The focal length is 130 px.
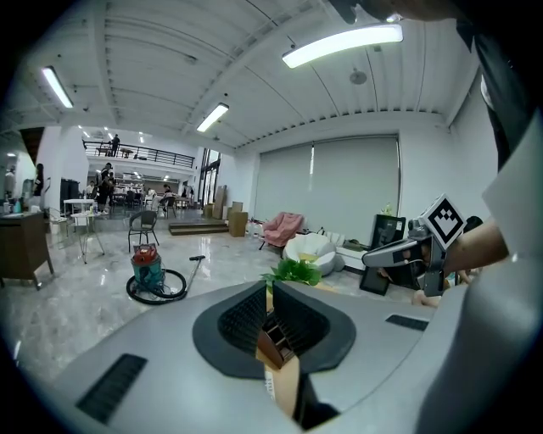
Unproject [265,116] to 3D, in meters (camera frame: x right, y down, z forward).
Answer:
(-0.087, -2.161, 2.283)

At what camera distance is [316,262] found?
72.56 inches

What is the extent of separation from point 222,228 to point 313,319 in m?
3.992

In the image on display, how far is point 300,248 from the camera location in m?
2.224

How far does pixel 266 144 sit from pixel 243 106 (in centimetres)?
124.4

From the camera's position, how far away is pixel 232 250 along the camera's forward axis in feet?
8.138

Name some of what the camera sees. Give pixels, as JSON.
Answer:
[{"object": "holder box", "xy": [274, 341]}]

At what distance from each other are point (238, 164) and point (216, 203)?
1.623 m

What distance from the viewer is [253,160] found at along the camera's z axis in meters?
3.638

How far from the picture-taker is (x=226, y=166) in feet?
14.986

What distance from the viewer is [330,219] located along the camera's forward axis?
8.005 feet

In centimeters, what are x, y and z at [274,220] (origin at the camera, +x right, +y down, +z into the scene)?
(9.8, 3.8, 289.4)

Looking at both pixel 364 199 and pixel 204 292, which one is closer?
pixel 204 292

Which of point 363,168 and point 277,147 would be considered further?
point 277,147

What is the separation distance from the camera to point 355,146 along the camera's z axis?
6.738 feet

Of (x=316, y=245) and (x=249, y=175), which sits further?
(x=249, y=175)

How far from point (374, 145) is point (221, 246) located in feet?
12.036

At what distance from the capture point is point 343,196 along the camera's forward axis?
227.7 cm
